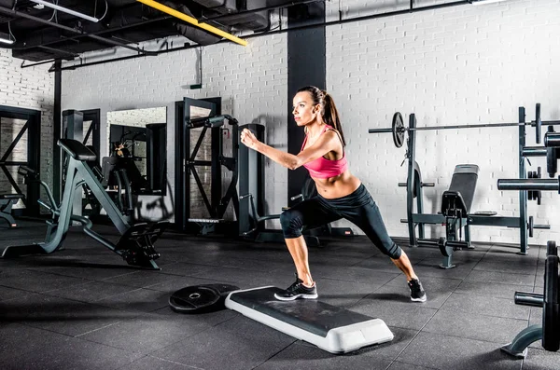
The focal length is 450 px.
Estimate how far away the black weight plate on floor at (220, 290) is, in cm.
324.8
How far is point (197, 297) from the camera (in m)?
2.922
